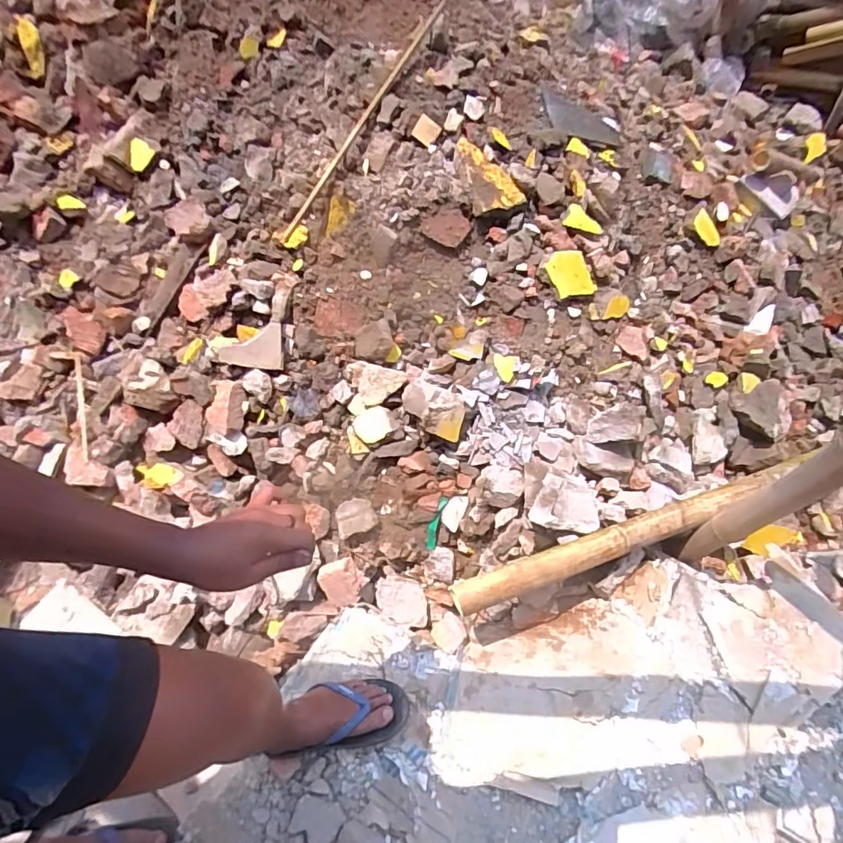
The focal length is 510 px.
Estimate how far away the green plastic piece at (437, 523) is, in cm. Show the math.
Edge pixels: (444, 496), (429, 551)
Real size: about 12.4 cm
Size in pixels = sqrt((444 - 429)^2 + (551 - 496)^2) = 57 px
Depth = focal length * real size / size in pixels = 510 * 12.4 / 57 = 110.9 cm
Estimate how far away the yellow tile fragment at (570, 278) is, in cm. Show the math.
Edge pixels: (560, 251), (579, 298)
Real size: about 11.7 cm
Size in pixels = sqrt((579 - 560)^2 + (298 - 251)^2) = 51 px
Depth = focal length * real size / size in pixels = 510 * 11.7 / 51 = 117.0 cm
